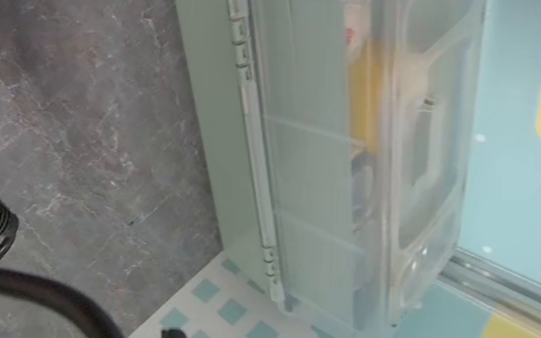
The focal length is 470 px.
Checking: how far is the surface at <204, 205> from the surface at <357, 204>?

8.5 in

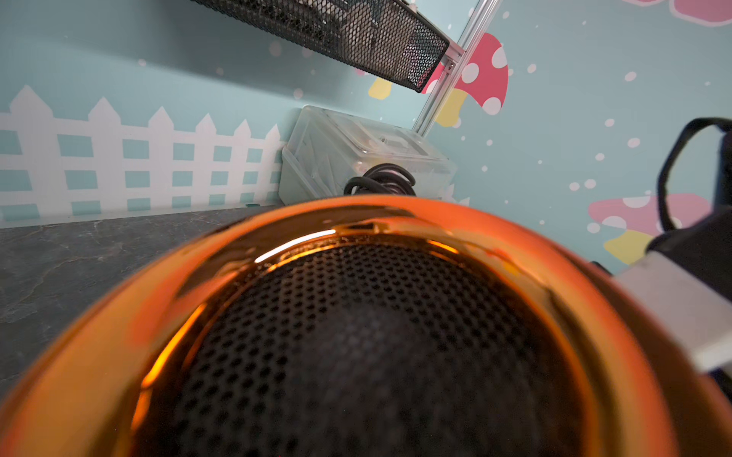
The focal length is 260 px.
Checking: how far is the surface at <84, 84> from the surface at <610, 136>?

34.5 in

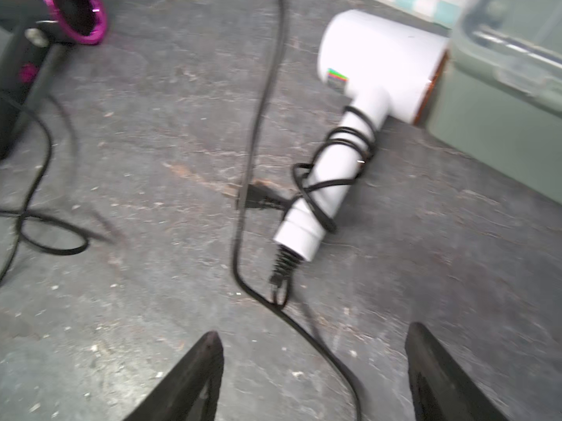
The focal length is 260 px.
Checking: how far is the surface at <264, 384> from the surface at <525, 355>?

8.1 in

